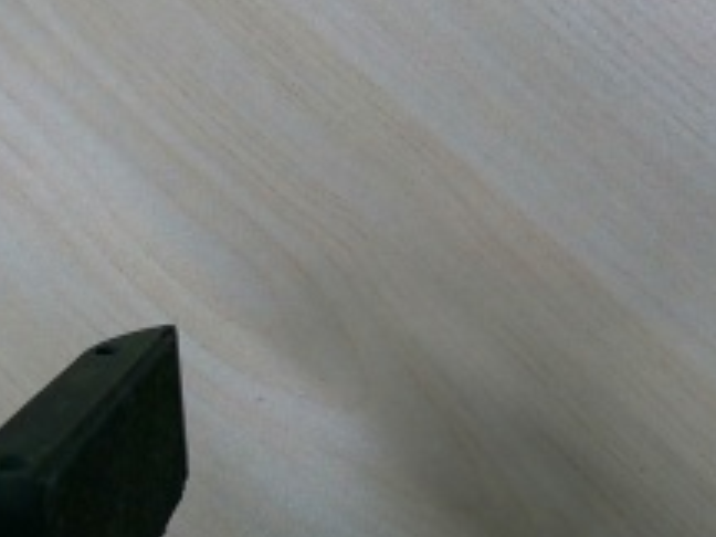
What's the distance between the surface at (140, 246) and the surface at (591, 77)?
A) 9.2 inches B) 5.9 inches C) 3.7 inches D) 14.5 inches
C) 3.7 inches
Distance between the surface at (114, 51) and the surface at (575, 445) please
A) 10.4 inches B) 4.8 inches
B) 4.8 inches
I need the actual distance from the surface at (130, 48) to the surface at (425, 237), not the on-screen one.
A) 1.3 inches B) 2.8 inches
B) 2.8 inches
